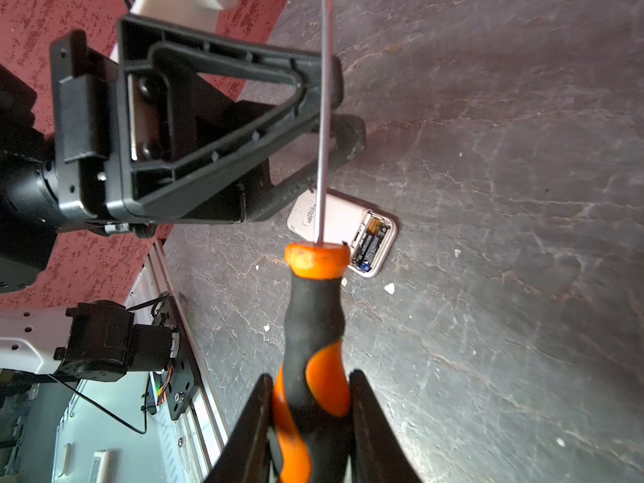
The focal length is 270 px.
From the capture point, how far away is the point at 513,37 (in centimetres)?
23.5

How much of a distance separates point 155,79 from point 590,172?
9.68 inches

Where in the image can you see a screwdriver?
(312, 317)

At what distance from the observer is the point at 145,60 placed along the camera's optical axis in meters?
0.09

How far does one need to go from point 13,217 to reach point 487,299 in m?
0.30

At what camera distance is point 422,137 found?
263 millimetres

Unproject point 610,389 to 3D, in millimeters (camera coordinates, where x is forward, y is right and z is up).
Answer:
(153, 149, -72)

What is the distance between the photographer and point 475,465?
176mm

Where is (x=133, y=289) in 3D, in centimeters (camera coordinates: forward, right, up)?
(64.2, -46.6, -11.0)

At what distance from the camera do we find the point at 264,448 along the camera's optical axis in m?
0.07

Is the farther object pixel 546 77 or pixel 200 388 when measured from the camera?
pixel 200 388

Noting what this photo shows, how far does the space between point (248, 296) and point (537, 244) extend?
0.30 meters

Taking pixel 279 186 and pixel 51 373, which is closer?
pixel 279 186

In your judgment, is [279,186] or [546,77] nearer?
[279,186]

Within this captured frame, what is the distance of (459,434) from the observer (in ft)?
0.61

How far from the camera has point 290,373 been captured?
77mm

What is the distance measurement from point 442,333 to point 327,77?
0.614 feet

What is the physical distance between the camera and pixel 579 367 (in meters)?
0.16

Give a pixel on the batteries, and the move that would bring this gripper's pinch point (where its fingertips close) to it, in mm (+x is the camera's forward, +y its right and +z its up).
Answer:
[372, 240], offset (155, 52, 49)
